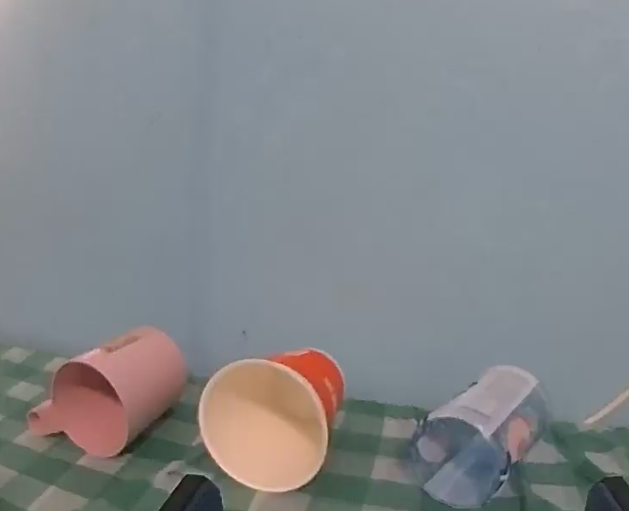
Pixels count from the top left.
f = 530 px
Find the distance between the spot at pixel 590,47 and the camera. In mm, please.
Approx. 364 millimeters.
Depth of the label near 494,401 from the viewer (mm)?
Approx. 315 millimeters.
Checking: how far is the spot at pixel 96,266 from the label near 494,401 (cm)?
Approx. 39.3 centimeters.
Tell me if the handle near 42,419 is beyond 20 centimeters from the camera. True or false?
True.
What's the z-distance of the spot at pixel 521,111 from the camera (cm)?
Approx. 38.7 centimeters.
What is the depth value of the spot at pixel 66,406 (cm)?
Approx. 35.9 centimeters.
